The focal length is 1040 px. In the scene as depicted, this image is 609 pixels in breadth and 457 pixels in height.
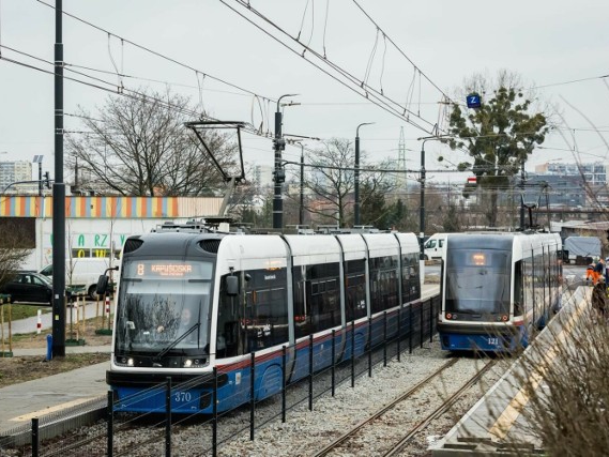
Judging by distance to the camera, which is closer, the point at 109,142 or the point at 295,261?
the point at 295,261

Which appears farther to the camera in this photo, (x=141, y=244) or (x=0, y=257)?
(x=0, y=257)

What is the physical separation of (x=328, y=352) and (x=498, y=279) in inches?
207

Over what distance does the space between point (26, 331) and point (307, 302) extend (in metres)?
14.9

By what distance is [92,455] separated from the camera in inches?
480

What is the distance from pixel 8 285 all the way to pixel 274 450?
25910 millimetres

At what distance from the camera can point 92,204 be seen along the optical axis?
48.2 m

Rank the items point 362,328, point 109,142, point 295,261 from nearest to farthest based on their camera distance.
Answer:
point 295,261, point 362,328, point 109,142

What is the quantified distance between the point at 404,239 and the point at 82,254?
24.5 m

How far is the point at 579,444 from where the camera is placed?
18.8 feet

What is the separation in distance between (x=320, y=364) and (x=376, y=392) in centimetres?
128

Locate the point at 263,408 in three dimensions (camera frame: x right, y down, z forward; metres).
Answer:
(-0.67, 2.98, 17.19)

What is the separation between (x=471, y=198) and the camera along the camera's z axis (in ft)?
244

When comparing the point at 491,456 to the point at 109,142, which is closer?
the point at 491,456

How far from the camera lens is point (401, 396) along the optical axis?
60.7ft

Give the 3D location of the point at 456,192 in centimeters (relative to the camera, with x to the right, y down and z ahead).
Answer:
(865, -207, 5893)

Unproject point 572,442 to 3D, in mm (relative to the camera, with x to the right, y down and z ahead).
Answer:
(1499, 1200, 5804)

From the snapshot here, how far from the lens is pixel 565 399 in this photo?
6.43m

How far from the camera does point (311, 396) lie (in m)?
17.1

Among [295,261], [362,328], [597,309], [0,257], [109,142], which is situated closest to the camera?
[597,309]

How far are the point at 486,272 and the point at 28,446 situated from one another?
496 inches

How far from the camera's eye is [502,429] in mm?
6109

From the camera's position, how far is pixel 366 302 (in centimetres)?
2341
